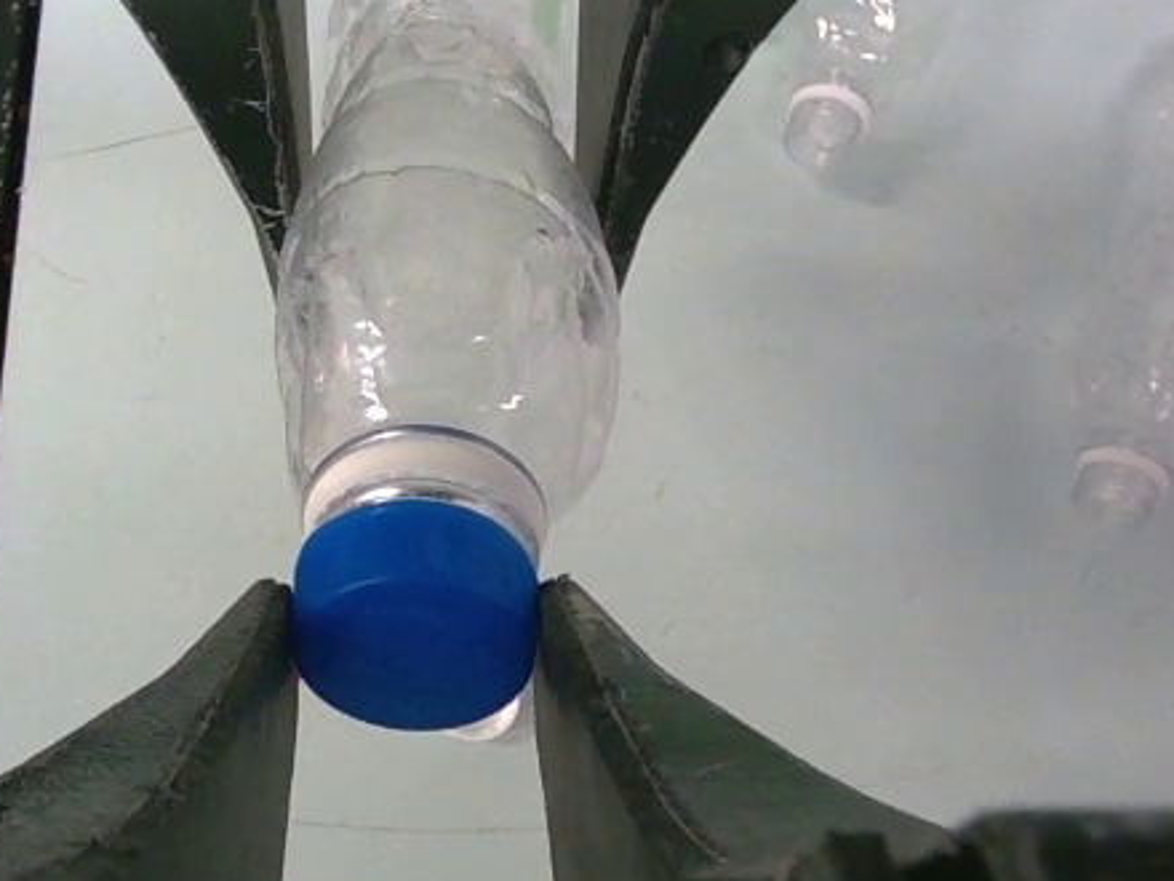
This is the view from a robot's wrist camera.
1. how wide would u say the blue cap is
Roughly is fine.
About 3 cm.
